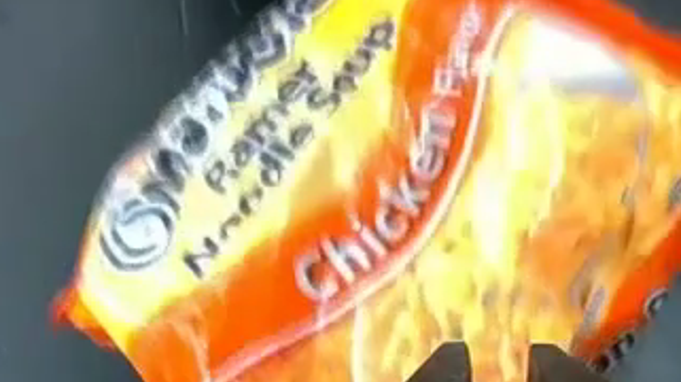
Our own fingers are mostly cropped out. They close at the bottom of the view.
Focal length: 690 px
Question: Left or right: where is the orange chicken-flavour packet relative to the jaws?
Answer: Left

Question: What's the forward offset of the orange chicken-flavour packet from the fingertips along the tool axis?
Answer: 3.3 centimetres

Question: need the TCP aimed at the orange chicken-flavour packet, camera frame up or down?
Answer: Up

